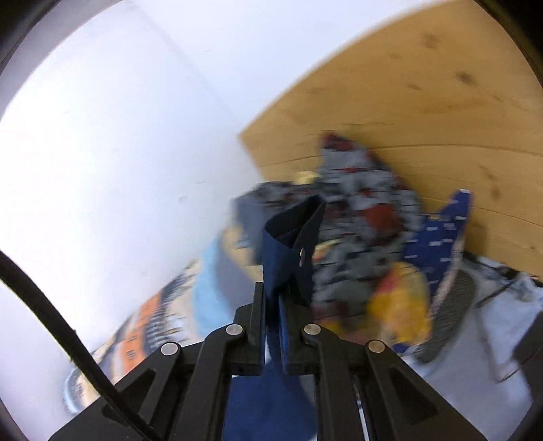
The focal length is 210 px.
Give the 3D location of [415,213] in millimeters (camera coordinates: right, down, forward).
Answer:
(258, -35, 297)

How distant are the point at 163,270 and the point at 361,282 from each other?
3.286 ft

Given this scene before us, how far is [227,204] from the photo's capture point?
1044 mm

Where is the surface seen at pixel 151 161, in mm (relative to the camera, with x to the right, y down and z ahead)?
(-569, -351, 861)

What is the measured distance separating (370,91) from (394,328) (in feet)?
1.202

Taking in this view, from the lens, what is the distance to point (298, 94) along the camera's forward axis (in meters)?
0.411

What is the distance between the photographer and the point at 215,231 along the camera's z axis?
1054 mm

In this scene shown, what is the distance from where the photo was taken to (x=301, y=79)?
36.4 cm

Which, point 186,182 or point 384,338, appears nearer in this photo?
point 384,338

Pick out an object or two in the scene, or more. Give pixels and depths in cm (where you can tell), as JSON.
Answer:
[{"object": "wooden headboard", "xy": [424, 102], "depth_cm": 18.5}, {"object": "sleeve cuff", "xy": [288, 244]}]

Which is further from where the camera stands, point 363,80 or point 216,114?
point 216,114

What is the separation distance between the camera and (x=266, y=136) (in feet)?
2.364

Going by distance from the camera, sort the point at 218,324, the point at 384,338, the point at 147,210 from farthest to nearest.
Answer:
the point at 147,210, the point at 218,324, the point at 384,338

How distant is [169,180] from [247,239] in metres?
0.697

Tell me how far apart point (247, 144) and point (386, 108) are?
0.785 metres

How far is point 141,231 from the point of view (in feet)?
3.000

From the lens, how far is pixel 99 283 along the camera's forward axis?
34.21 inches

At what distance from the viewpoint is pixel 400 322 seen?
224 millimetres
